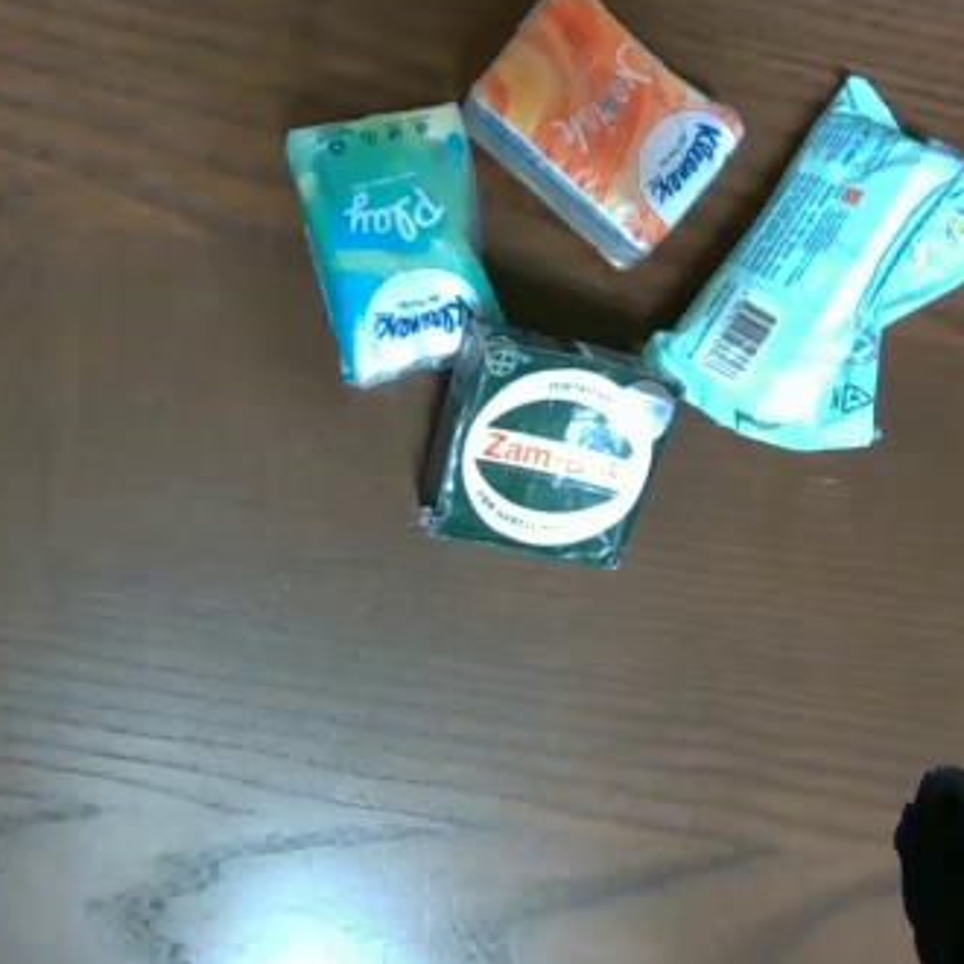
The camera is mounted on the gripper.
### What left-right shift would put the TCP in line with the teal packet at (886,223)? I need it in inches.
right: 5.4

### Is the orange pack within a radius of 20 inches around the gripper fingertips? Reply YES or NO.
YES

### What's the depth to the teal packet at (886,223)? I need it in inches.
11.4

